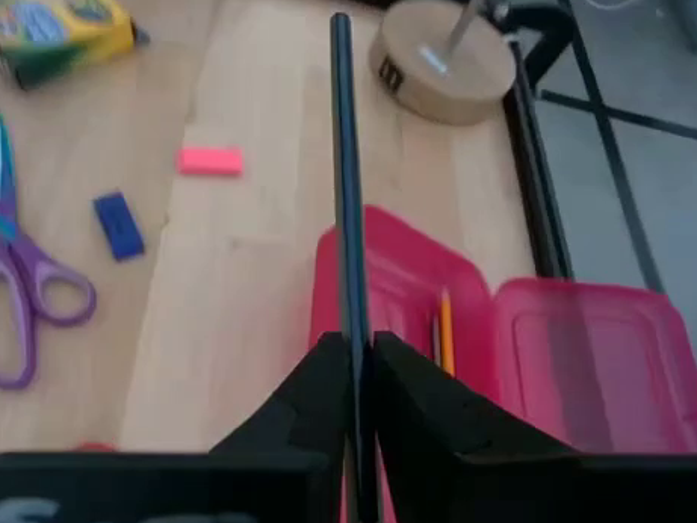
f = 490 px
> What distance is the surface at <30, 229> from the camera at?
Approximately 30.3 centimeters.
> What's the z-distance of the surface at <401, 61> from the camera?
The surface at <401, 61> sits about 44.4 centimeters away.
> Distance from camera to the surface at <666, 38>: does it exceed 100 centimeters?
Yes.
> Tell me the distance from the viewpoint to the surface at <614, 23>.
Roughly 246.9 centimeters from the viewpoint.
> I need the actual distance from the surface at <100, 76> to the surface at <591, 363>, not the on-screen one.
Roughly 43.6 centimeters.
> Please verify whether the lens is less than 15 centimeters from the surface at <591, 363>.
No.
